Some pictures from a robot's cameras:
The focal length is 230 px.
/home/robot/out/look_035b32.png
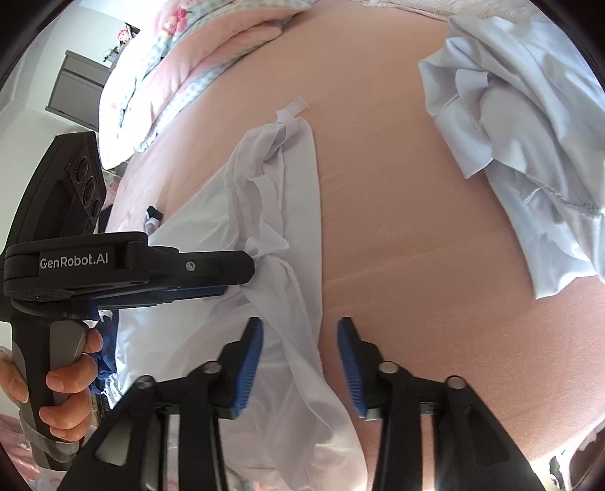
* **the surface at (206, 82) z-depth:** 0.55 m.
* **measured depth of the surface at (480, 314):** 0.10 m.
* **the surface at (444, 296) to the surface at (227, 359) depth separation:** 0.03 m.
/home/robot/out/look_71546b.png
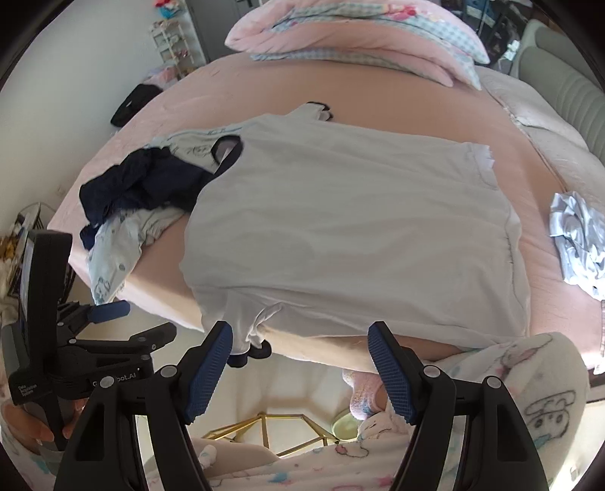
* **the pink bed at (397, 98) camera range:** 0.43 m.
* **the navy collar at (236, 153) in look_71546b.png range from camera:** 0.30 m.
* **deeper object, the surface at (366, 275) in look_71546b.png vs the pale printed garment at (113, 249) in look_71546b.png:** The pale printed garment at (113, 249) in look_71546b.png.
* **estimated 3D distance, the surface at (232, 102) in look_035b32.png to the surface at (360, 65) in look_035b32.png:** 0.26 m.
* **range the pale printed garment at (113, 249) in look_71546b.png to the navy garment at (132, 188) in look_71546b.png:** 0.10 m.
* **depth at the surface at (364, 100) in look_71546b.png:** 0.43 m.
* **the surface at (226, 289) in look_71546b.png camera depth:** 0.23 m.
